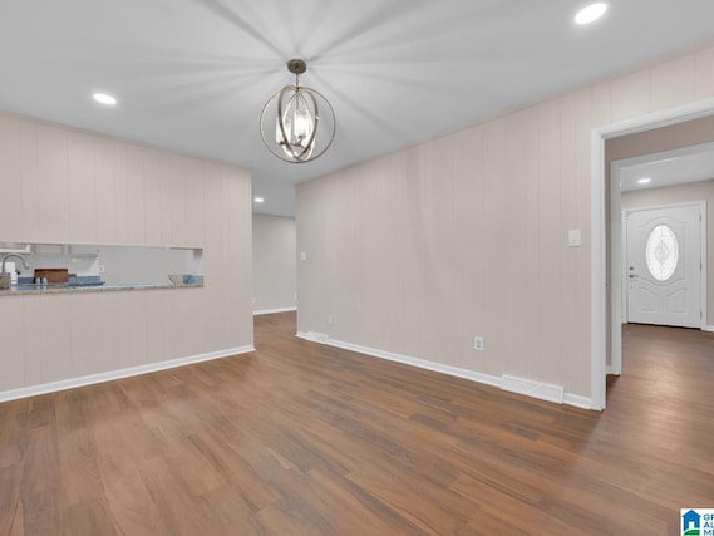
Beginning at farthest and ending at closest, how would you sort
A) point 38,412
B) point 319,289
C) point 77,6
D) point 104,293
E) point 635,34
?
point 319,289 > point 104,293 > point 38,412 > point 635,34 > point 77,6

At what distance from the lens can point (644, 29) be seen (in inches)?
78.7

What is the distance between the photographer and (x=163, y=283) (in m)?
3.82

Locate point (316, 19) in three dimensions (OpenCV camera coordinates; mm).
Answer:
(-230, -1412, 1874)

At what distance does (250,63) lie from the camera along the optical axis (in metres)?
2.26

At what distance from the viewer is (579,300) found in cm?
269

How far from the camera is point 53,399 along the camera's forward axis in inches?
112

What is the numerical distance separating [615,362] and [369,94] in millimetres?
3655

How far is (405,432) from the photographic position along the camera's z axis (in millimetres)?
2270

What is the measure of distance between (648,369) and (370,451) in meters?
3.48

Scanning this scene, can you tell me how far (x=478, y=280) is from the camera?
330 cm

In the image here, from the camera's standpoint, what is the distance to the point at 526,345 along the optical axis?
298 cm

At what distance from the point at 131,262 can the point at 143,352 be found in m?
1.00

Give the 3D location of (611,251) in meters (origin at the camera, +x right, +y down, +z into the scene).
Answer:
(2.73, -0.18, 3.61)

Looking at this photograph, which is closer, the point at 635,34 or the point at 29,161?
the point at 635,34

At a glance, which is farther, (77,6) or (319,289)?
(319,289)

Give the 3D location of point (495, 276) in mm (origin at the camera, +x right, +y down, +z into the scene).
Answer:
(1312, 83, 3182)

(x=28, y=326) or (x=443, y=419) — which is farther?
(x=28, y=326)

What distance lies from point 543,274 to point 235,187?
3.76 m

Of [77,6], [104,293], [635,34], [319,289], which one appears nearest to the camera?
[77,6]

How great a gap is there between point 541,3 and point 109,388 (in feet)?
14.6

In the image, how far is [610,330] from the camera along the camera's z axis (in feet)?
11.7

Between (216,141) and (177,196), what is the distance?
0.86 metres
